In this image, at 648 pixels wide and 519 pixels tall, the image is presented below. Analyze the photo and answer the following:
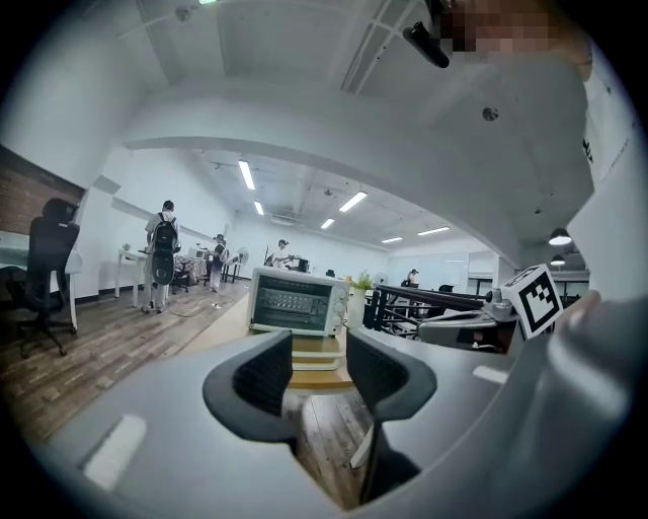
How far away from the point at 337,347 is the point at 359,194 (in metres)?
3.274

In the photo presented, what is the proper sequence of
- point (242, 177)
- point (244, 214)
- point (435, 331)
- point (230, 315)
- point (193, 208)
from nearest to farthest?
1. point (435, 331)
2. point (230, 315)
3. point (193, 208)
4. point (242, 177)
5. point (244, 214)

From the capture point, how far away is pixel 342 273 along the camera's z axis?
6.088 metres

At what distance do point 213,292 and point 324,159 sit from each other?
400.0 cm

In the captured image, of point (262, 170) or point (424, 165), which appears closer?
point (424, 165)

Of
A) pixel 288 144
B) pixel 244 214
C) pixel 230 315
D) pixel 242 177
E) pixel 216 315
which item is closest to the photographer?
pixel 230 315

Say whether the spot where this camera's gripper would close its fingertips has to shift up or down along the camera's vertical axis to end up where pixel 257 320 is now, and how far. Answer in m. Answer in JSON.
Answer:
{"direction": "down", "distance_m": 0.218}

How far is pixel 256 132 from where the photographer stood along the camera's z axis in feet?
3.895

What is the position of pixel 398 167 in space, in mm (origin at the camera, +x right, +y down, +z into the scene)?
(931, -1086, 1557)

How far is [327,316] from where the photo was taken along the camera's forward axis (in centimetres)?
65.2

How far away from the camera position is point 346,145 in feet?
4.637

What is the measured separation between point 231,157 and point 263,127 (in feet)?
8.538

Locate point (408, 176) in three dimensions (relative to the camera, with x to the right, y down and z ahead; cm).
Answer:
(107.7, -99.9, 159.0)

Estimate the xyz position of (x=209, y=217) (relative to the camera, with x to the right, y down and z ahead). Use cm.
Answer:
(-350.8, -128.5, 409.0)

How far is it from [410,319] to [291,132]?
6.648 ft

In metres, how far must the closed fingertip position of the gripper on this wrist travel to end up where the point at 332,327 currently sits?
0.598

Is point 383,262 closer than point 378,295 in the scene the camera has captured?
No

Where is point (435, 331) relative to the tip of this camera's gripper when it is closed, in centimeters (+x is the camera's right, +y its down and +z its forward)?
(15.8, 5.3, 6.7)

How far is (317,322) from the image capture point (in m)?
0.699

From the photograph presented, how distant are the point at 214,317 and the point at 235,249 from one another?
3.787m

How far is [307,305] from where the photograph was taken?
72.4 cm

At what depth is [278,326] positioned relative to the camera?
0.629m

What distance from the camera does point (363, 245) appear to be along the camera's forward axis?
629.9 cm

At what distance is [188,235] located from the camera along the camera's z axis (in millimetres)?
3283

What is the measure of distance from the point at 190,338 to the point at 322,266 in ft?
15.960

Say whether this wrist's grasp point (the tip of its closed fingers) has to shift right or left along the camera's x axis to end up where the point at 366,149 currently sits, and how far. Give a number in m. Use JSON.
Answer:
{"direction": "right", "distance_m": 0.501}

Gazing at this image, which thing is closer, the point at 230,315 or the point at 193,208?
the point at 230,315
